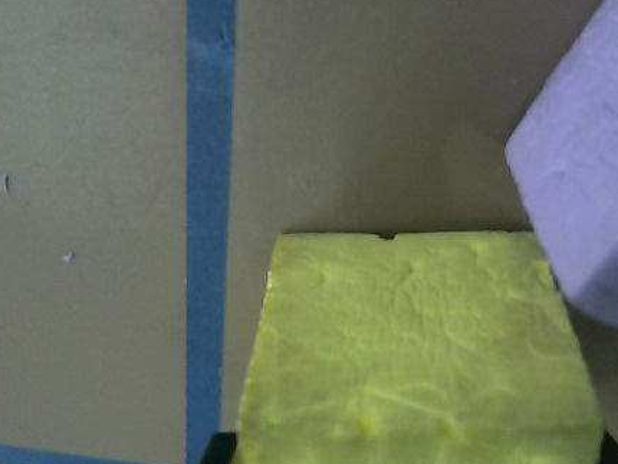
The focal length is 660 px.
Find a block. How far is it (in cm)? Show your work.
Position in the image: (420, 417)
Endpoints: (245, 392), (592, 392)
Span in pixels = 592 - 245 = 347 px
Real span: about 5.9 cm
Depth = focal length * real span / span in pixels = 660 * 5.9 / 347 = 11.2 cm
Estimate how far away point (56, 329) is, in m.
0.178
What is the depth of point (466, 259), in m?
0.144
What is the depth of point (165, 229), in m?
0.160
